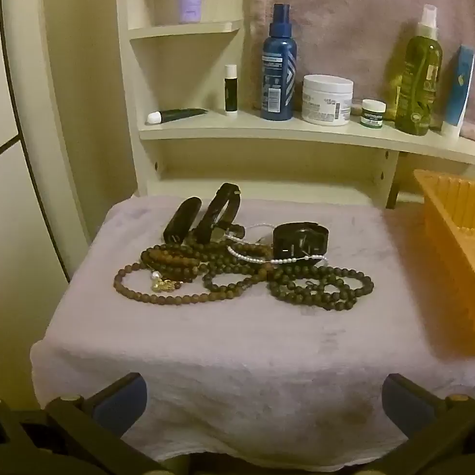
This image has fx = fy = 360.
Which way should I push the white jar to get it closer to the green bottle at (x=418, y=74): right or left, from the camera's view?
Right.
After rotating the image 180 degrees, would the black watch be shown lower than the white jar?
No.
To spot the white jar near the beginning of an edge-to-edge sweep of the photo, should the sweep begin at the left or right edge?
Right.
